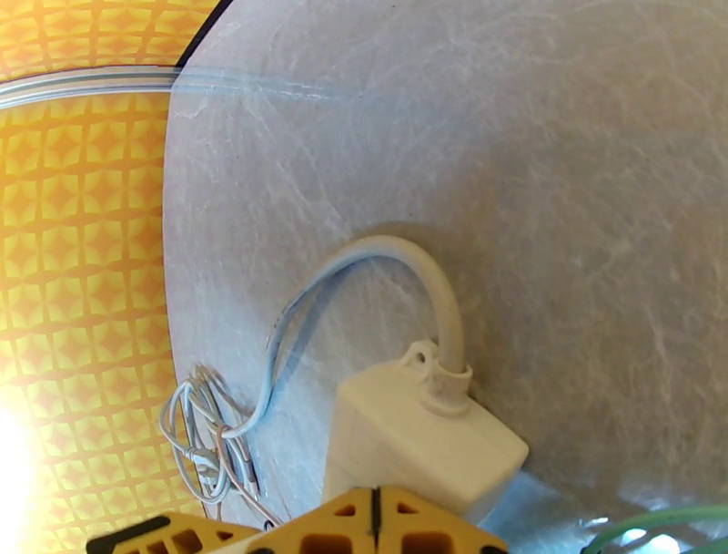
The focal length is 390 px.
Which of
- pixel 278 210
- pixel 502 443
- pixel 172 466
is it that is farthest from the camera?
pixel 172 466

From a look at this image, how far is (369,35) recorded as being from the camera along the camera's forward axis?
12.2 cm

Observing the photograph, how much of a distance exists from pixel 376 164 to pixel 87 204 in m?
0.497

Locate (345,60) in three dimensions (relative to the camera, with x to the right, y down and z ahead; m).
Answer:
(-0.014, -0.097, 0.134)

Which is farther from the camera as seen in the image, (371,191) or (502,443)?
(371,191)

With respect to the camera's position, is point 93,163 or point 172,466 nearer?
point 93,163

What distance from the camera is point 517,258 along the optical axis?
0.320 feet

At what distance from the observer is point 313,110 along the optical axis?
0.155 meters

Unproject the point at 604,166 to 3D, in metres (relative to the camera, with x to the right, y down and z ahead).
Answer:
(0.054, -0.031, 0.076)

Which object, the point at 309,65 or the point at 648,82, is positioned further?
the point at 309,65

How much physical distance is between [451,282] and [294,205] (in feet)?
0.316

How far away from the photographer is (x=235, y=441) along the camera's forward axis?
0.275 meters

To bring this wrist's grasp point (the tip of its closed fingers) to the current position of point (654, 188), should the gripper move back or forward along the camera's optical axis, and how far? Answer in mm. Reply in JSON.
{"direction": "back", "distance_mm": 23}

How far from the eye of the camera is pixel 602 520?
82 millimetres

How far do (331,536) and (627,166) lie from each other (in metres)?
0.104

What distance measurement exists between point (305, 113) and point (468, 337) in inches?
4.86

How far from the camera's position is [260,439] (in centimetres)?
25.5

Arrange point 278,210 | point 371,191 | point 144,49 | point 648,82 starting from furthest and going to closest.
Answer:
1. point 144,49
2. point 278,210
3. point 371,191
4. point 648,82

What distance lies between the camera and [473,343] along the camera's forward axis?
11.1 centimetres

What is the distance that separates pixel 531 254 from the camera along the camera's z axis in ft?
0.309

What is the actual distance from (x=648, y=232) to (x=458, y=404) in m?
0.066

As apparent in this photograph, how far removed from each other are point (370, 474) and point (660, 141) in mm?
110

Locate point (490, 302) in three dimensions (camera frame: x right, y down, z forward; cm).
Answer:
(3.1, 0.2, 10.5)

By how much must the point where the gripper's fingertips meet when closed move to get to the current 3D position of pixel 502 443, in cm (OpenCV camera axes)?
(3.2, -0.9, 0.6)

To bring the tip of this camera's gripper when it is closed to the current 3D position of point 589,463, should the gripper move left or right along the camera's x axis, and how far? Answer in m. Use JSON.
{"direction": "right", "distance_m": 0.056}

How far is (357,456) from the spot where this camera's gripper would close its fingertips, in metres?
0.013

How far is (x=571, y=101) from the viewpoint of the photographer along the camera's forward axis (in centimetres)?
7.8
